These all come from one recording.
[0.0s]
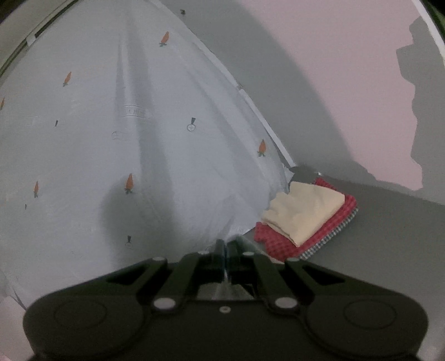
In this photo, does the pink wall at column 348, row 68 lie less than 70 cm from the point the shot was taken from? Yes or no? yes
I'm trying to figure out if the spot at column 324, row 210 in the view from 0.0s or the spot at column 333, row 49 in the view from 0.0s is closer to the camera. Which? the spot at column 333, row 49 in the view from 0.0s
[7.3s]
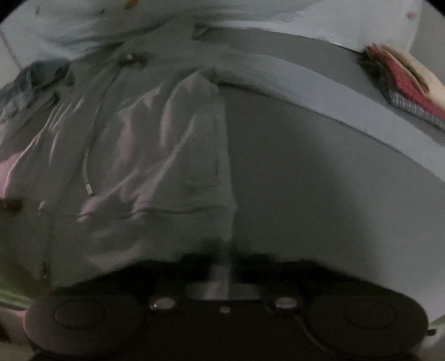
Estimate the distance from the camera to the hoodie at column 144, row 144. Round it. 25 cm
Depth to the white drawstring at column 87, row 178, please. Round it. 24 cm
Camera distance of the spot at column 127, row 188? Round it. 23 cm
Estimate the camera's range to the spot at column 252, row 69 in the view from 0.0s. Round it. 57 cm
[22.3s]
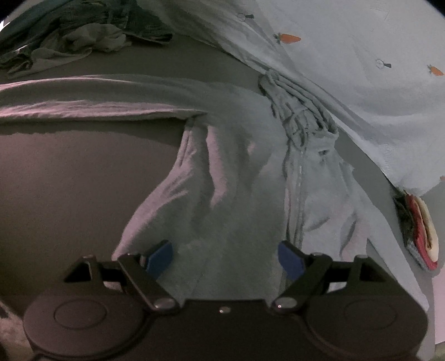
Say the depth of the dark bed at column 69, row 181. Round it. 17 cm
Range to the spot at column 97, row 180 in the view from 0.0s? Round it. 63 cm
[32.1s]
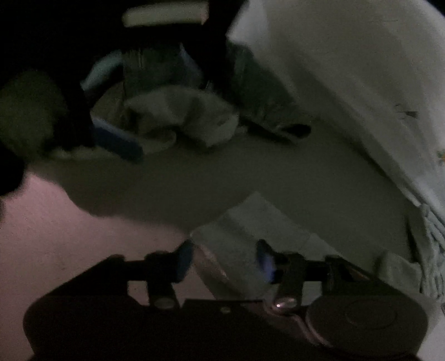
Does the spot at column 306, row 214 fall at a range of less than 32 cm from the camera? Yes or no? yes
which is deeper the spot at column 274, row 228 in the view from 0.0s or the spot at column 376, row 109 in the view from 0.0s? the spot at column 274, row 228 in the view from 0.0s
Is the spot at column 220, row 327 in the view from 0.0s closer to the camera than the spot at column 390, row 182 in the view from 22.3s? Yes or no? yes
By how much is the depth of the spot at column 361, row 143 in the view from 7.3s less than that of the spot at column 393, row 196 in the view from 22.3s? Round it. 35 cm
